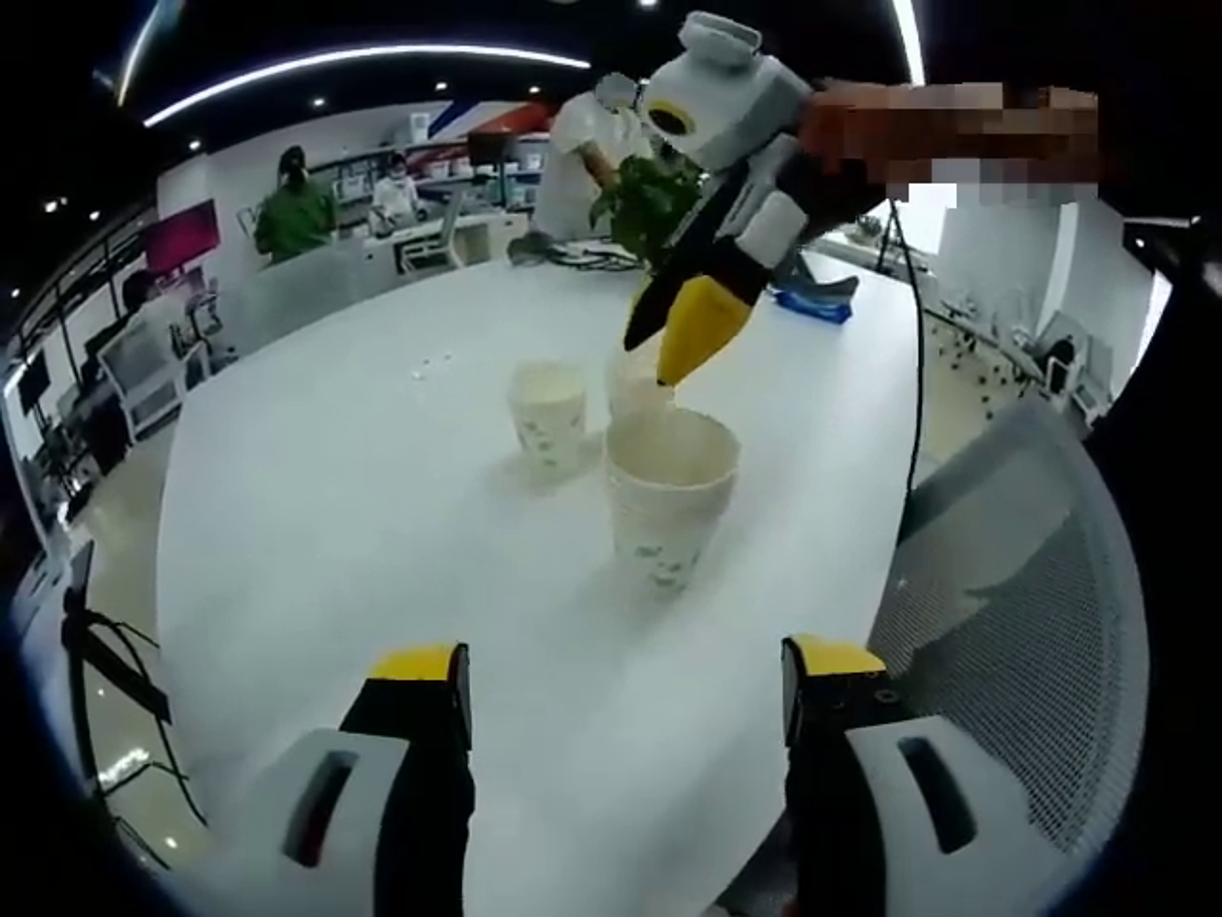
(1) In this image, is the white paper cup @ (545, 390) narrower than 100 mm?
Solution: Yes
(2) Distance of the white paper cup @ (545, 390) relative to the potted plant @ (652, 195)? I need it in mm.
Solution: I get 611 mm.
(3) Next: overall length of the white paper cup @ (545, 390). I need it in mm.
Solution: Probably 95 mm.
